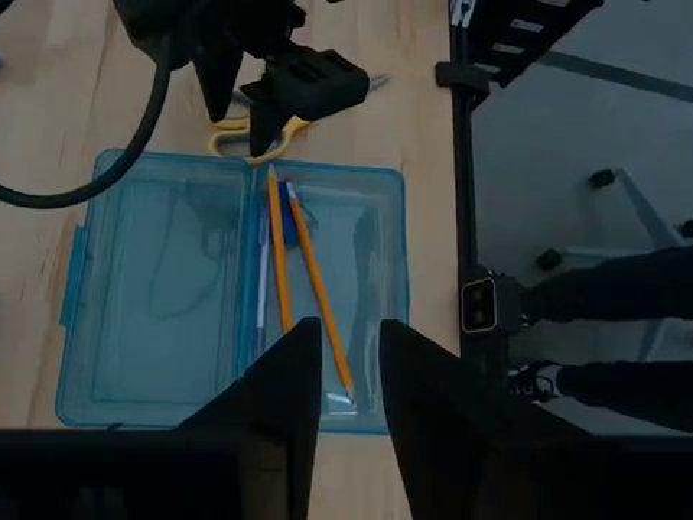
<question>Give me the depth of the surface at (55,120). Answer in millimetres. Just the number.</question>
<answer>361</answer>
<question>Would you say the surface at (547,351) sits under 1000 mm away from the camera? Write 1 for yes and 0 for no.</question>
<answer>0</answer>
<question>which one closer to camera, the surface at (136,65) or the surface at (302,107)?</question>
<answer>surface at (302,107)</answer>
<question>Which sits further from the lens, the surface at (74,413) or the surface at (592,330)?</question>
<answer>surface at (592,330)</answer>
<question>Please determine how far apart the surface at (547,351) and the surface at (55,120) are. Answer in millimetres. Just the number.</question>
<answer>1417</answer>
